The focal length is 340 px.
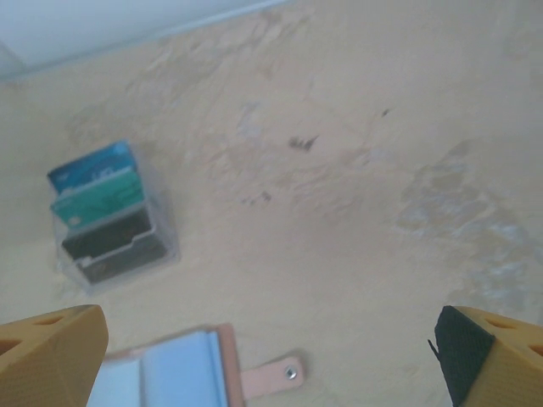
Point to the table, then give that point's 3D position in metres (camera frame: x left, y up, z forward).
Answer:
[356, 212], at (-0.085, -0.011, 0.327)

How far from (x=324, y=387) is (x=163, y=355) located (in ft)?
0.467

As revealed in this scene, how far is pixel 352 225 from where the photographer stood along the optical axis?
0.322 meters

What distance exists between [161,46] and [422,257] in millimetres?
490

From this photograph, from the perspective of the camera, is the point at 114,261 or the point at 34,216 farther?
the point at 34,216

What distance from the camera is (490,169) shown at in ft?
1.038

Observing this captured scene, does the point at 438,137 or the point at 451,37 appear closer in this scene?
the point at 438,137

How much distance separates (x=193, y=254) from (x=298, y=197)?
4.92 inches

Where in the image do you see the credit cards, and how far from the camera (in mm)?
(97, 197), 338 mm

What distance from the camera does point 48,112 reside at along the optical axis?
52.1 centimetres

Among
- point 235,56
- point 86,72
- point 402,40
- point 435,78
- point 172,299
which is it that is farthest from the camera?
point 86,72

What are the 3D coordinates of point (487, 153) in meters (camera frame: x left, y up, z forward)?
(-0.213, 0.046, 0.324)

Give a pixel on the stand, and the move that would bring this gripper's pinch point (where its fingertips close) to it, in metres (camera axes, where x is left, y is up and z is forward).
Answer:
[161, 241], offset (0.109, -0.006, 0.241)

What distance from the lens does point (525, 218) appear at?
0.289 meters

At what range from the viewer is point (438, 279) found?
0.283 m

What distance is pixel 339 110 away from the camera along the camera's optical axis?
0.390m

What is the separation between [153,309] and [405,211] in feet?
0.861

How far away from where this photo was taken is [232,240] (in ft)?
1.131

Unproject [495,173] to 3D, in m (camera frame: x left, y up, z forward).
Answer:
(-0.214, 0.026, 0.313)

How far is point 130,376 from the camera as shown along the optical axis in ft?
0.971

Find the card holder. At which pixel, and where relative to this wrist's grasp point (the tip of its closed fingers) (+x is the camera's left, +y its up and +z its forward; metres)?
(170, 373), offset (0.087, -0.115, 0.194)
